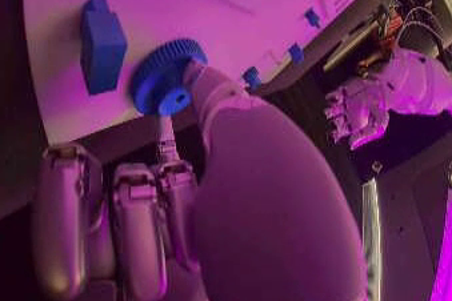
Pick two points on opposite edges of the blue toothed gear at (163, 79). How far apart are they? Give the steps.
Real size ≈ 5.1 cm
Edges: (149, 115), (181, 39)
Apparent size = √((181 - 149)² + (115 - 39)²) = 82 px
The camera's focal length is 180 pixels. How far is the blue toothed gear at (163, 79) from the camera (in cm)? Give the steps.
Depth = focal length × real size / apparent size = 180 × 5.1 / 82 = 11.2 cm
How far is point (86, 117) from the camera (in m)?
0.10
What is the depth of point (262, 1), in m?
0.11
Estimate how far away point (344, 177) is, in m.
1.84
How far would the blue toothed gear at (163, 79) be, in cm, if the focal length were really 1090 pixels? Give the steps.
Depth = focal length × real size / apparent size = 1090 × 5.1 / 82 = 67.8 cm
